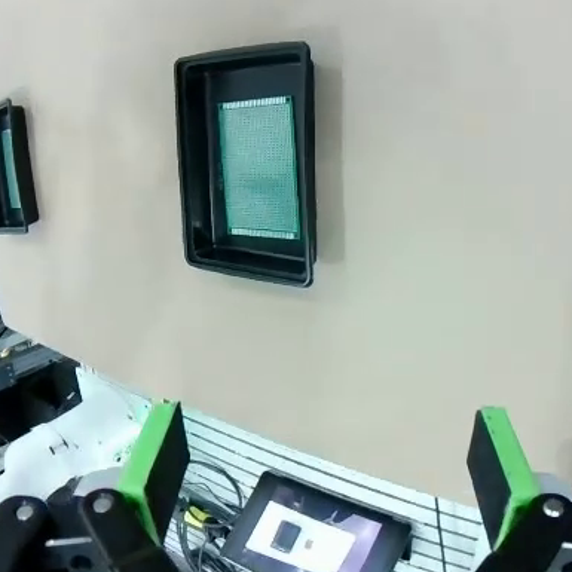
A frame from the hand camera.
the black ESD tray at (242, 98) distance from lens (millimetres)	438
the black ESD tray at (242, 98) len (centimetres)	19.1
